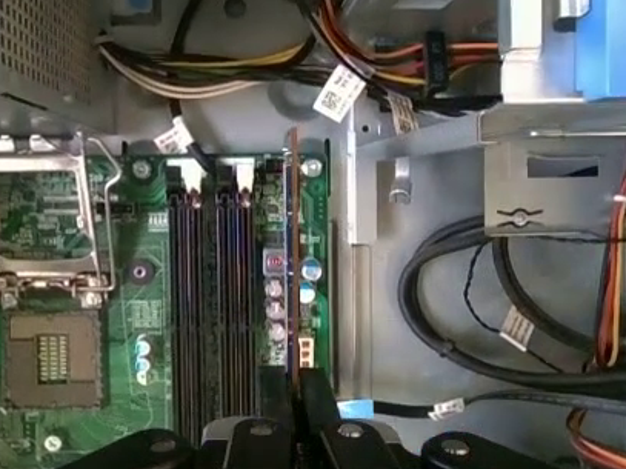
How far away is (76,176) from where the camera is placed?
0.225m

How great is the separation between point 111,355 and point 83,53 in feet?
0.417

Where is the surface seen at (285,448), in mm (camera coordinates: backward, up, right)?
(-110, -38, -5)

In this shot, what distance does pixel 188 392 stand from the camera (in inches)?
10.09

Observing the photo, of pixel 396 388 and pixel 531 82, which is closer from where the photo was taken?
pixel 531 82

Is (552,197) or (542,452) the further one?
(542,452)

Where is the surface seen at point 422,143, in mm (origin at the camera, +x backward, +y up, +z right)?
(-166, 25, 29)

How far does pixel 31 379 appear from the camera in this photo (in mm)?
251

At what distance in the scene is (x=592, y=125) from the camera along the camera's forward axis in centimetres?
15.1

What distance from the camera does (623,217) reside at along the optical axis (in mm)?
226

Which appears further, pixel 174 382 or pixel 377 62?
pixel 174 382

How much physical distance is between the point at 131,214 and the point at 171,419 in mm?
90

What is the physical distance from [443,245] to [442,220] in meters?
0.014

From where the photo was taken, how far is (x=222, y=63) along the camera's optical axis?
0.826 ft

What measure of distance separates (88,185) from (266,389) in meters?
0.124

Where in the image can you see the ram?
(293, 251)

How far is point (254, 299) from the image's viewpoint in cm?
25.4

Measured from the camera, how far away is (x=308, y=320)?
0.866 ft
